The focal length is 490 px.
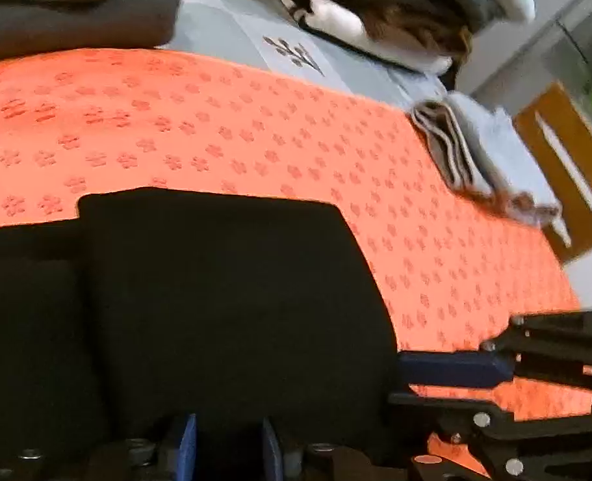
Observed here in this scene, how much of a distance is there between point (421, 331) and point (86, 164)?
232 millimetres

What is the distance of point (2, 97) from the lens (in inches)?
8.33

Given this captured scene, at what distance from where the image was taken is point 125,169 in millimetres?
240

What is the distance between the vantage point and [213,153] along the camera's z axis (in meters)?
0.294

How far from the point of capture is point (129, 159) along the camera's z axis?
0.248 metres

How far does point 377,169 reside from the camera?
0.403m

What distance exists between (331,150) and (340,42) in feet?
0.788

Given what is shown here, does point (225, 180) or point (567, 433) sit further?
point (225, 180)

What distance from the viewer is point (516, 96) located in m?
1.284

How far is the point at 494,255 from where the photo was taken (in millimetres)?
466

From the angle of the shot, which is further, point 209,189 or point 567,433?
point 209,189

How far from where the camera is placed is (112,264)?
6.29 inches

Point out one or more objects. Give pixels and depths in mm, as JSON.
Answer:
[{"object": "raised folded block", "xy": [229, 298], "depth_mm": 185}]

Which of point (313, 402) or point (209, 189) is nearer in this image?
point (313, 402)

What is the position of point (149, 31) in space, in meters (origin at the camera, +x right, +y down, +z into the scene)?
(-0.091, -0.141, 0.291)

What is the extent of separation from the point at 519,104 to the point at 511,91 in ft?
0.149

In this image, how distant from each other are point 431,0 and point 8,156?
0.499m

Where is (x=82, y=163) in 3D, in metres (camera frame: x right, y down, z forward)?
(-0.105, -0.041, 0.226)
